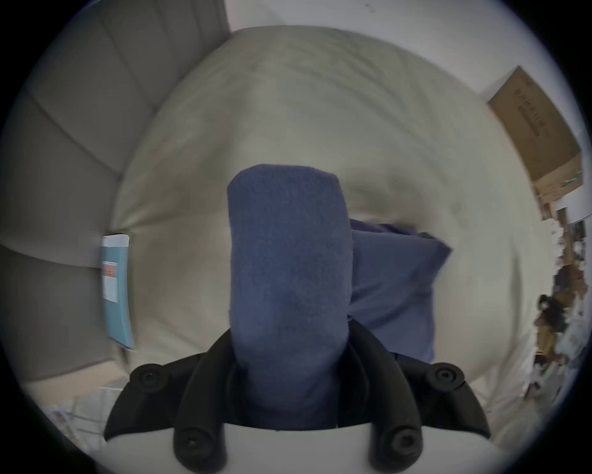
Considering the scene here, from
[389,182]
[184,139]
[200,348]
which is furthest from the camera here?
[184,139]

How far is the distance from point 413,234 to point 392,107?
233 millimetres

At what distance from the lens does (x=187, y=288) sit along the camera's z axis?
173mm

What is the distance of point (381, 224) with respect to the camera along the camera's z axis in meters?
0.180

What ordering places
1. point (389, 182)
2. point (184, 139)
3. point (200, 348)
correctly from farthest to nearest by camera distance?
point (184, 139) > point (389, 182) > point (200, 348)

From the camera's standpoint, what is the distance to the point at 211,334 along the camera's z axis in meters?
0.163

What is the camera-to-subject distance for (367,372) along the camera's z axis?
0.049 m

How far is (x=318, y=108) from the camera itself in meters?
0.217

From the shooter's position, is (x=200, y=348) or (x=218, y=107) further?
(x=218, y=107)

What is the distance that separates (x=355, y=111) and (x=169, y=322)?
0.394m

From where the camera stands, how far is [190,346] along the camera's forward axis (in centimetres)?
15.9

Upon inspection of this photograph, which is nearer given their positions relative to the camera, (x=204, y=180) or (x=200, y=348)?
(x=200, y=348)

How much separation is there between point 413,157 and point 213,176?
0.910ft

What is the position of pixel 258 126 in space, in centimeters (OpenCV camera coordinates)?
(-5.3, -15.7, 21.1)

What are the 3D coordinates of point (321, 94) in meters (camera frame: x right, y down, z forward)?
(0.041, -0.236, 0.225)

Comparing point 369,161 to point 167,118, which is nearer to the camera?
point 369,161

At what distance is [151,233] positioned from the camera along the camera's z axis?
0.613 feet

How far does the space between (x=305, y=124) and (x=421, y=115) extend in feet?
0.782

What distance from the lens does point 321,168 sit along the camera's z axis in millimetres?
196

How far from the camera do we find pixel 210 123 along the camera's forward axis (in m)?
0.217

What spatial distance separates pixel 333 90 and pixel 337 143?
0.437 ft

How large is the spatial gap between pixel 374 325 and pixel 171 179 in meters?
0.315

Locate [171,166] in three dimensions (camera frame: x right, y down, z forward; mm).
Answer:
(-185, -106, 204)
